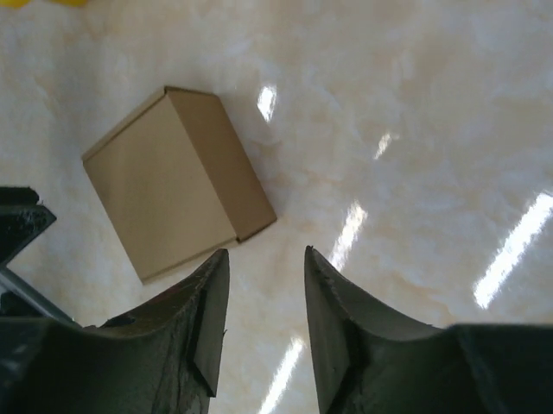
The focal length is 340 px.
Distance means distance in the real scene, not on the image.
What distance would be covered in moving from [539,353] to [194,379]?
0.244 feet

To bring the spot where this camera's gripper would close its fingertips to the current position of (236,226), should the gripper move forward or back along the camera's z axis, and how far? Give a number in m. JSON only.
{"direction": "forward", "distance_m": 0.067}

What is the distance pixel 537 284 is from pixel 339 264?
0.123 m

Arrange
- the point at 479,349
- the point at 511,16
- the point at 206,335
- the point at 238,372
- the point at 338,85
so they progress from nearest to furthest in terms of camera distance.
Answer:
the point at 479,349 < the point at 206,335 < the point at 511,16 < the point at 338,85 < the point at 238,372

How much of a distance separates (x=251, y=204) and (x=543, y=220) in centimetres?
18.0

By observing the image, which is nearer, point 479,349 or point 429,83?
point 479,349

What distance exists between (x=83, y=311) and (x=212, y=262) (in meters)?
0.373

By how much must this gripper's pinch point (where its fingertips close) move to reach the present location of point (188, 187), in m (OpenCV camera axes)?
(-0.053, -0.035, 0.072)

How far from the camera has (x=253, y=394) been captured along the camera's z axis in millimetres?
323

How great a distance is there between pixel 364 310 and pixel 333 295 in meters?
0.012

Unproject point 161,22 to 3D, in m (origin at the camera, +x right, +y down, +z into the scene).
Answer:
(-0.094, -0.152, 0.272)

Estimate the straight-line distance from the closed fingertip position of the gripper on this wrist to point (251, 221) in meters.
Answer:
0.086

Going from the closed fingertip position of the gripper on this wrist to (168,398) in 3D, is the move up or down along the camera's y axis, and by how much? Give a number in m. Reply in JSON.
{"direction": "down", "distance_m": 0.016}

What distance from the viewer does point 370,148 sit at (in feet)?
0.744

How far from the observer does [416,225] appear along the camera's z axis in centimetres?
22.5

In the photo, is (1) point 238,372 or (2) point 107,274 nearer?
(1) point 238,372

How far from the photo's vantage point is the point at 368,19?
20.9cm

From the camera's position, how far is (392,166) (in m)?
0.224

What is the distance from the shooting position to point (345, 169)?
0.779 ft

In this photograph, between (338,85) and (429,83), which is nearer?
(429,83)

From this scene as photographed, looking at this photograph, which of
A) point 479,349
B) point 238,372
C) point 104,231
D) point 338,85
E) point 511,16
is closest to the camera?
point 479,349

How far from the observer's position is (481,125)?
0.648ft

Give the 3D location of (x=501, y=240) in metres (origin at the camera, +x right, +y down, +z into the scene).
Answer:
(0.139, 0.019, 0.207)

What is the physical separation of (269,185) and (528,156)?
0.549ft

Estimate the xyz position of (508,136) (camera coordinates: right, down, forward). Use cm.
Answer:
(13.4, -4.2, 19.3)

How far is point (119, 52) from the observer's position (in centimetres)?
29.7

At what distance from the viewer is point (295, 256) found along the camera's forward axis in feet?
0.883
